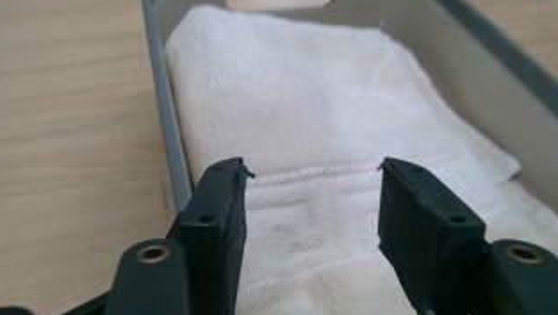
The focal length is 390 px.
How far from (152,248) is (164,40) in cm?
20.1

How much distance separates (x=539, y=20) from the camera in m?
0.424

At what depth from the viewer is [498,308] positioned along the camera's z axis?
62mm

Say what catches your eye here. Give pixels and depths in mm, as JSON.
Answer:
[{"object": "towel", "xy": [314, 159], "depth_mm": 181}]

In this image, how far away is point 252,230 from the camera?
159 mm

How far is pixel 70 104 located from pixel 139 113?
5.0 centimetres

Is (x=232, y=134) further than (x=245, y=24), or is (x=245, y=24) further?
(x=245, y=24)

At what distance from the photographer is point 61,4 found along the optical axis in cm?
35.2

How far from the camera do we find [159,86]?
165 millimetres

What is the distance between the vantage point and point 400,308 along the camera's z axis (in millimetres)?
148

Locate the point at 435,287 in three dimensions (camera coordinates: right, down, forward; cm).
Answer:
(3.0, 2.5, 7.4)

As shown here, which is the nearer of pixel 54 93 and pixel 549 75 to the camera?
pixel 549 75

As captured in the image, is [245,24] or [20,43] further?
[20,43]

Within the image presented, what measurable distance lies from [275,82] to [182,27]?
0.063 metres

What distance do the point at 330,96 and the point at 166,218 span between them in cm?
11.7

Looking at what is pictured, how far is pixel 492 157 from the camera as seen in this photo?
222mm

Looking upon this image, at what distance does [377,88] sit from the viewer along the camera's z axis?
239 mm

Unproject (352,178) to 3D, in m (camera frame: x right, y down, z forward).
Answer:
(0.034, 0.010, 0.181)
